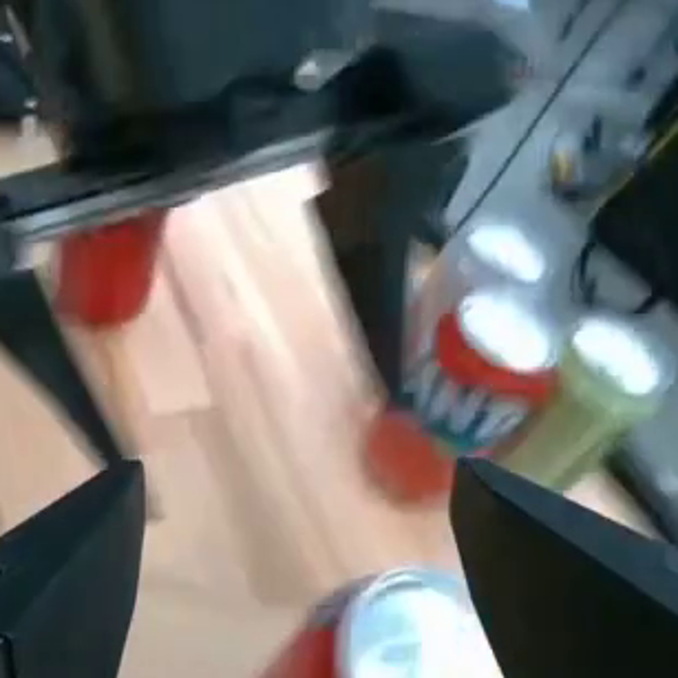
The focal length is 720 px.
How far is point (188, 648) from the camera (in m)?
0.286
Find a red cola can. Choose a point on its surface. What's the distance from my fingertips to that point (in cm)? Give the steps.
Where the fingertips would meet: pixel (310, 486), depth ~ 10.9 cm
Red cola can: pixel (478, 378), depth ~ 34.5 cm
Ahead = object depth - fingertip depth = 34.5 - 10.9 = 23.6 cm
Right of the fingertips ~ 10.4 cm
Down from the fingertips ~ -1.2 cm
Total distance = sqrt(ahead**2 + right**2 + down**2) = sqrt(23.6**2 + 10.4**2 + (-1.2)**2) = 25.8 cm
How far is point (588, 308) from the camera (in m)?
2.162
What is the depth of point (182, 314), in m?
0.481
